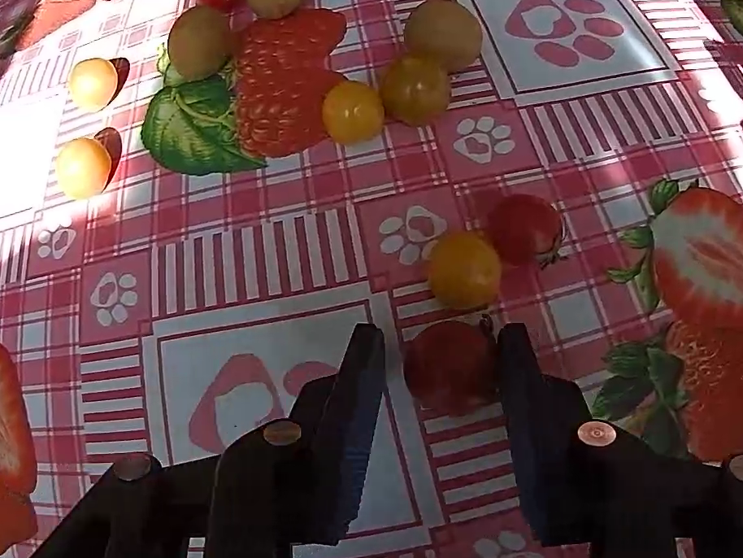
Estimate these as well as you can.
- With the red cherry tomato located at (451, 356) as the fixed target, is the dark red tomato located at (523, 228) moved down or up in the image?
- down
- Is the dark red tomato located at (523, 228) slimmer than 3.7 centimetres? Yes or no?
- yes
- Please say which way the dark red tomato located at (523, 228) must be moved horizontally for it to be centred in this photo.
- left
